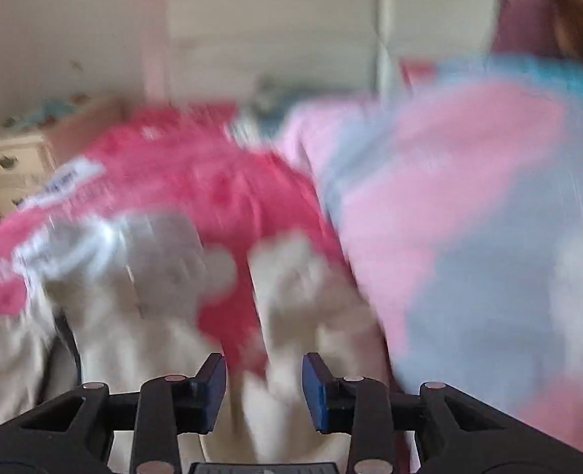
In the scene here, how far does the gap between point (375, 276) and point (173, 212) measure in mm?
331

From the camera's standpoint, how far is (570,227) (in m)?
0.19

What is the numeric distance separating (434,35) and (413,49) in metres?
0.07

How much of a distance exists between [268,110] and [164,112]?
1.261 feet

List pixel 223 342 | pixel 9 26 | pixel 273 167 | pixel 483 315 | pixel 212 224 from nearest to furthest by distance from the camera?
1. pixel 483 315
2. pixel 223 342
3. pixel 212 224
4. pixel 273 167
5. pixel 9 26

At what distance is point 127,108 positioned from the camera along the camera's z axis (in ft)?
4.06

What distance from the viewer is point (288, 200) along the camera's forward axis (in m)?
0.63

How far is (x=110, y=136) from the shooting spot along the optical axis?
934 mm

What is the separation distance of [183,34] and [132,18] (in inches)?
11.11

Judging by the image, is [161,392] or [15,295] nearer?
[161,392]

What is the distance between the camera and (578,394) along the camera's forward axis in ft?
0.51

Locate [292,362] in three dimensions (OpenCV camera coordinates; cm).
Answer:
(0.2, 11.8, 33.9)

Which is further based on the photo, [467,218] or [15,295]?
[15,295]

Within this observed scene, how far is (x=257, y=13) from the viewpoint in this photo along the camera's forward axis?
0.88 m

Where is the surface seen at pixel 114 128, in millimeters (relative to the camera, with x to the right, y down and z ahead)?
(-506, -326, 966)

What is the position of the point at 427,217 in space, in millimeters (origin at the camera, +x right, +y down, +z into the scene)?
(112, -18, 292)

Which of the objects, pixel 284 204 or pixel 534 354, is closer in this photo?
pixel 534 354

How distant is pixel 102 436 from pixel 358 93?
962 mm

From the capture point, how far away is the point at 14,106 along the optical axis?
4.276 feet

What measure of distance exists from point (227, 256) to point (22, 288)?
349 mm

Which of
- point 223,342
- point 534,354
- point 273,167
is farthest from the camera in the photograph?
point 273,167

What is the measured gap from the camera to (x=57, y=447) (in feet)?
0.17

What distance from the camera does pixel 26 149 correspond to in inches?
37.61
